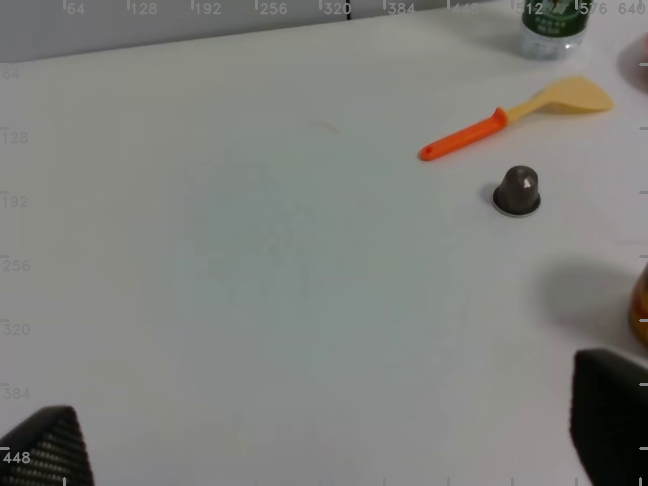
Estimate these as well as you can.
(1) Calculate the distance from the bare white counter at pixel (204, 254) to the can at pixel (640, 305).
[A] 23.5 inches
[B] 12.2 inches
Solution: [B] 12.2 inches
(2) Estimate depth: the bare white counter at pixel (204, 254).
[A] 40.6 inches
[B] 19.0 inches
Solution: [B] 19.0 inches
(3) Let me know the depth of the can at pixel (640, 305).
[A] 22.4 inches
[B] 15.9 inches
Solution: [B] 15.9 inches
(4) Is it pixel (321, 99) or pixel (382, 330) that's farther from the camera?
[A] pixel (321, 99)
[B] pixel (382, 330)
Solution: [A] pixel (321, 99)
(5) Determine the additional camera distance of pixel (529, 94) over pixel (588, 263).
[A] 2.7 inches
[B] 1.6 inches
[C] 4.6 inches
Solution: [C] 4.6 inches
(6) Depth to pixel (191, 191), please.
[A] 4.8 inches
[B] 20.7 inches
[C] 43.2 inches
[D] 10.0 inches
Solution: [B] 20.7 inches
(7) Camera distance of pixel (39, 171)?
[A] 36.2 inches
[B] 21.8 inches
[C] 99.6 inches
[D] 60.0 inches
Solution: [B] 21.8 inches
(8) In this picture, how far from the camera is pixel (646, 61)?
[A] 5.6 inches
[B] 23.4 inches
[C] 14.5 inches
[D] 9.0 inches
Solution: [B] 23.4 inches
